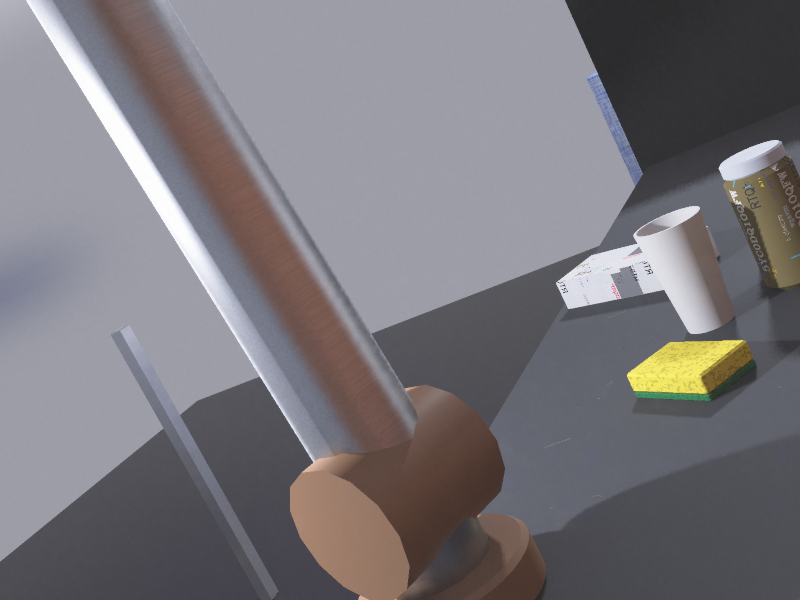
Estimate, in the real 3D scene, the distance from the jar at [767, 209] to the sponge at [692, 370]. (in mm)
Approx. 212 mm
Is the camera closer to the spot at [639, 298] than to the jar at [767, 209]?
No
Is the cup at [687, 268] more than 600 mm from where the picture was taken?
Yes
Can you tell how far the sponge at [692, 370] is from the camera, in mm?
Approx. 821 mm
